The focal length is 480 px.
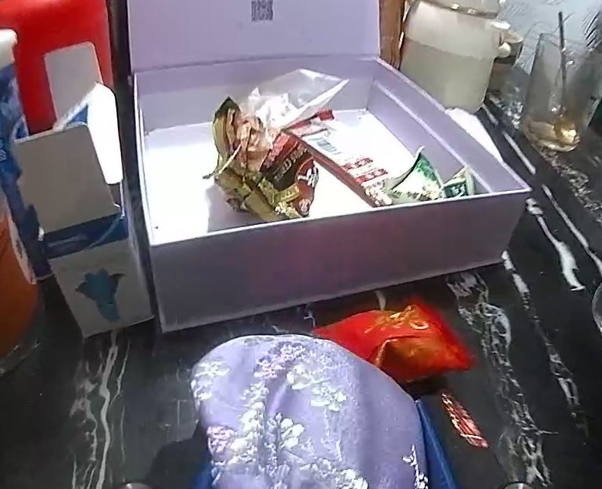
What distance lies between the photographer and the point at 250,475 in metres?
0.080

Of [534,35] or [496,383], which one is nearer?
[496,383]

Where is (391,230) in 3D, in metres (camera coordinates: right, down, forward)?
(0.047, -0.008, 0.245)

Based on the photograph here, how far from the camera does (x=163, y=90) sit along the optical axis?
0.367m

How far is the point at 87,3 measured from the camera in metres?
0.241

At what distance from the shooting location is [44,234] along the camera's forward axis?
0.183 metres

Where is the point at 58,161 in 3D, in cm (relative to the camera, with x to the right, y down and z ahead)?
(-9.4, -3.3, 16.4)

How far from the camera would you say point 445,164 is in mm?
343

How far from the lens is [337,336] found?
0.217m

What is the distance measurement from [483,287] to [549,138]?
0.835 ft

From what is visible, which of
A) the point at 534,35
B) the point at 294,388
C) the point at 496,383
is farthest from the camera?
the point at 534,35

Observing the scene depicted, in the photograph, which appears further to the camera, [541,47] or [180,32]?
[541,47]

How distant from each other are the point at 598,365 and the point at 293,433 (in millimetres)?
239

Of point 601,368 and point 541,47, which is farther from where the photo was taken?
point 541,47

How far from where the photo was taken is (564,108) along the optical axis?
1.352 feet

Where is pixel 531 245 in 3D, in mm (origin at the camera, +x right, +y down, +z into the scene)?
(168, -2, 317)

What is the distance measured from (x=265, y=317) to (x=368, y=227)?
0.238 feet

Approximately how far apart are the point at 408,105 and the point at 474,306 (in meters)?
0.192

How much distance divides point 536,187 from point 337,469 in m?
0.373

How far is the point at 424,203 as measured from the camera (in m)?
0.240

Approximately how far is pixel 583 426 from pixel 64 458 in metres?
0.260

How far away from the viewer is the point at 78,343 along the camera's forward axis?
0.227m

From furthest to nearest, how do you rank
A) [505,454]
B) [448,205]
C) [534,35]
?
[534,35]
[448,205]
[505,454]
